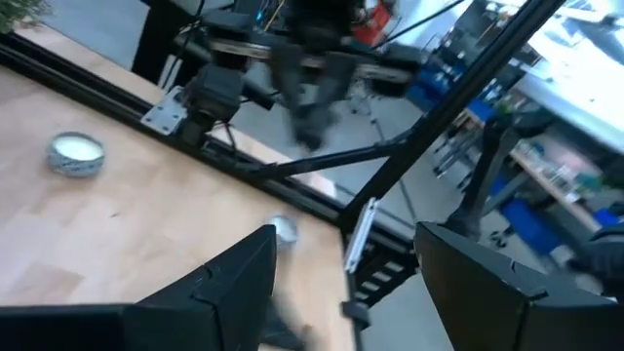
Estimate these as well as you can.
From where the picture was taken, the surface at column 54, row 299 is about thirty-one centimetres away.
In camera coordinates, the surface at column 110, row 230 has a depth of thirty-nine centimetres.
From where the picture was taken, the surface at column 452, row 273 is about eight centimetres away.
